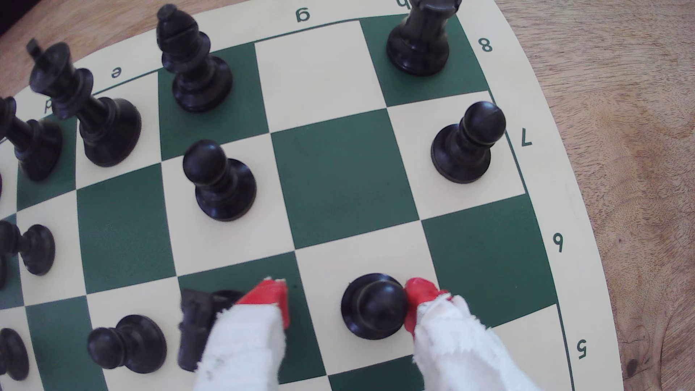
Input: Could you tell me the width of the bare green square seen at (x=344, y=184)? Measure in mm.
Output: 37 mm
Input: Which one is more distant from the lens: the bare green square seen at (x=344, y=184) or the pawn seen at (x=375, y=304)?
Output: the bare green square
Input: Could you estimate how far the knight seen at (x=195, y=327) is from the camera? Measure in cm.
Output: 9.7 cm
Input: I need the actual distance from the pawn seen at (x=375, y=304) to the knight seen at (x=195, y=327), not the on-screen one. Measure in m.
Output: 0.044 m
